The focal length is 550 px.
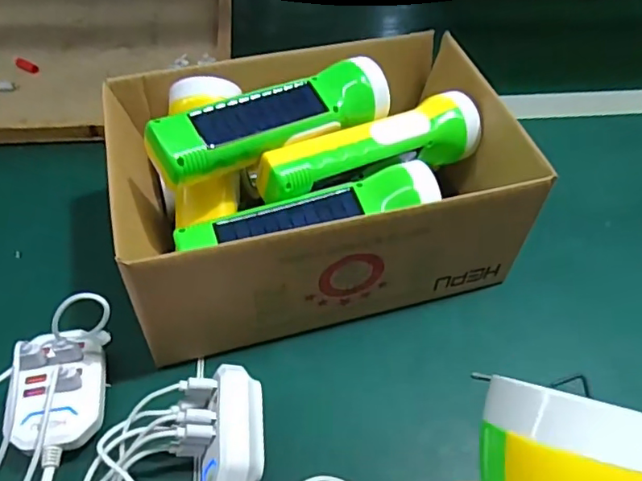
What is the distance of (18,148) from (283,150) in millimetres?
305

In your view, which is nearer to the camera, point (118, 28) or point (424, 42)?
point (424, 42)

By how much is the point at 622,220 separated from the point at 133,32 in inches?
21.97

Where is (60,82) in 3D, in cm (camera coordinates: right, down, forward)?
(-27.3, -16.6, 58.3)

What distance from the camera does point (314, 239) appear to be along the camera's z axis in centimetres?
31.4

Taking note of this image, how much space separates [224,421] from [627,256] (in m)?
0.350

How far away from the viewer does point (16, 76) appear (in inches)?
22.91

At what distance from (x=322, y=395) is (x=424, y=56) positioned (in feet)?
0.960

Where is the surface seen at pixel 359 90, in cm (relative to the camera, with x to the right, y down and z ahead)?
(2.7, -10.5, 38.7)

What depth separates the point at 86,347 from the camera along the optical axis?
34.8 centimetres

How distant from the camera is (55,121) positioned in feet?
1.703

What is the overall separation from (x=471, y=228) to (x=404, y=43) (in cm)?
19.2

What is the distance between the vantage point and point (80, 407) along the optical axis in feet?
1.072

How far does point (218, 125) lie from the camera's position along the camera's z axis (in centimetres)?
34.2

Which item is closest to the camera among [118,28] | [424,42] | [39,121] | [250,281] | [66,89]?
[250,281]

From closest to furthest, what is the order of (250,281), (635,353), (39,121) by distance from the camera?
(250,281) < (635,353) < (39,121)

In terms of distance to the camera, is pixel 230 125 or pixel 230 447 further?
pixel 230 125

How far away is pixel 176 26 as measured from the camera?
65.4 centimetres

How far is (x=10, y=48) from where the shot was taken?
0.618 meters

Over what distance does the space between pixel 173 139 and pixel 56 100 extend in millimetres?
297

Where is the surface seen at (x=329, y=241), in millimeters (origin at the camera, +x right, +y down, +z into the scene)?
(5, 1, 318)

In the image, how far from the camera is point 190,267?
1.000 feet

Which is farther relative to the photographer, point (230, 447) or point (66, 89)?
point (66, 89)
